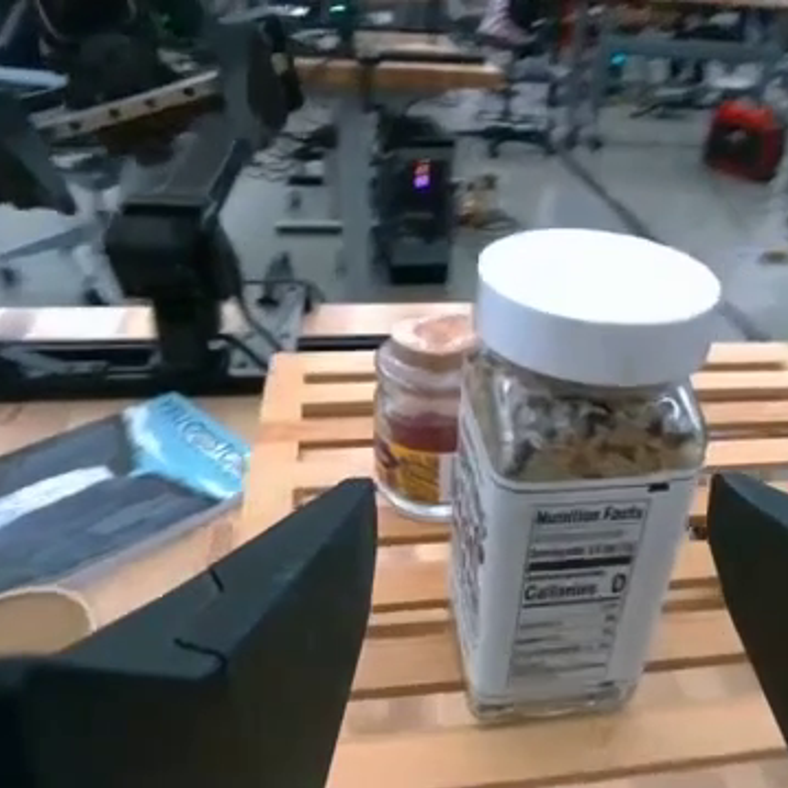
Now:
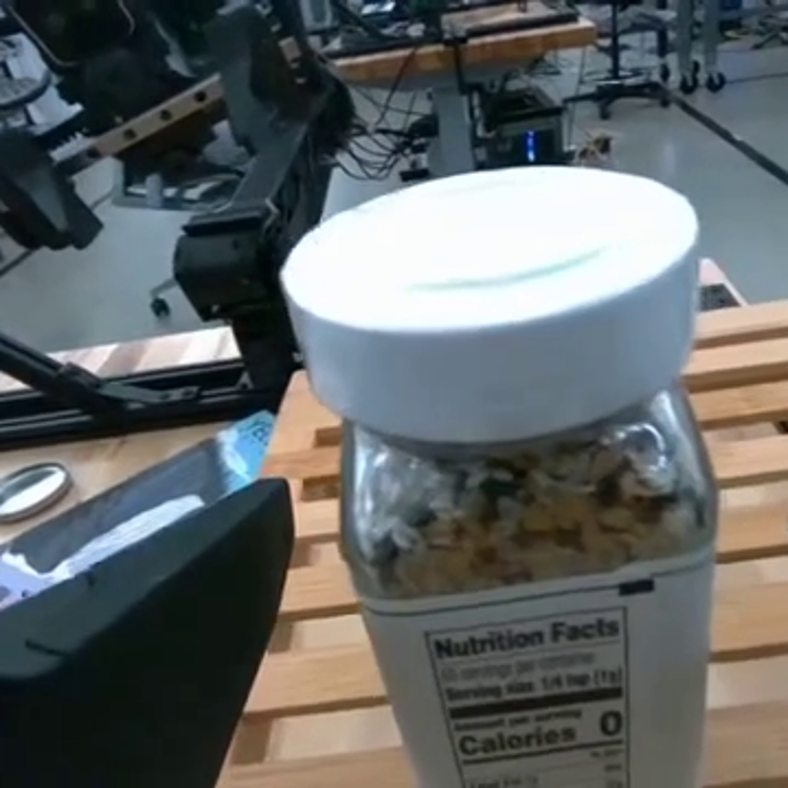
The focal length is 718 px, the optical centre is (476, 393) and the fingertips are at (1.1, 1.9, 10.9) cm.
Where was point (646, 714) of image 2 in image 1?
[640, 577]
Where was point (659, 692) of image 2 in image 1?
[650, 562]
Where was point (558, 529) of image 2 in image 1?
[624, 446]
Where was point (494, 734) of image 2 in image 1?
[549, 585]
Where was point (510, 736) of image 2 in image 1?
[557, 587]
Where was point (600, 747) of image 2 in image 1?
[607, 601]
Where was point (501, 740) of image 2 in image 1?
[551, 590]
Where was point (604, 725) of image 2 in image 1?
[614, 584]
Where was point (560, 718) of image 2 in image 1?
[590, 576]
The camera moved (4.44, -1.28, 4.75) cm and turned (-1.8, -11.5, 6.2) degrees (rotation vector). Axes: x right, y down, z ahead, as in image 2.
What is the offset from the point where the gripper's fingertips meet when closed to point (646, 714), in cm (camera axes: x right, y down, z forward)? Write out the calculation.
Match in image 1: (640, 577)
Lens distortion: small
Without the rotation = (640, 577) rotated by (1.8, 11.5, -6.2) degrees = (819, 537)
Shift in y = 537 - 714 = -177 px
Pixels from centre = 537 - 393 = 144 px
Depth = (focal length * move down - pixels from centre * move ahead) / shift = (718 * (-1.28) - 144 * 4.75) / (-177) = (-919.04 - 684) / (-177) = -1603.04 / (-177) = 9.1 cm
Right of the camera = (x - centre x) * depth / focal length = (646 - 476) * 9.1 / 718 = 2.2 cm
Down from the camera = (y - centre y) * depth / focal length = (714 - 393) * 9.1 / 718 = 4.1 cm
Offset = (right, down, depth) - fingertips = (2.2, 4.1, 9.1) - (1.1, 1.9, 10.9) = (1.1, 2.2, -1.8) cm
Between the fingers? maybe
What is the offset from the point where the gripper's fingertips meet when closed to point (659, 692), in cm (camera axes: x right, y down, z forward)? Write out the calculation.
Match in image 1: (650, 562)
Lens distortion: small
Without the rotation = (650, 562) rotated by (1.8, 11.5, -6.2) degrees = (828, 521)
Shift in y = 521 - 692 = -171 px
Pixels from centre = 521 - 393 = 128 px
Depth = (focal length * move down - pixels from centre * move ahead) / shift = (718 * (-1.28) - 128 * 4.75) / (-171) = (-919.04 - 608) / (-171) = -1527.04 / (-171) = 8.9 cm
Right of the camera = (x - centre x) * depth / focal length = (659 - 476) * 8.9 / 718 = 2.3 cm
Down from the camera = (y - centre y) * depth / focal length = (692 - 393) * 8.9 / 718 = 3.7 cm
Offset = (right, down, depth) - fingertips = (2.3, 3.7, 8.9) - (1.1, 1.9, 10.9) = (1.2, 1.8, -2.0) cm
Between the fingers? maybe
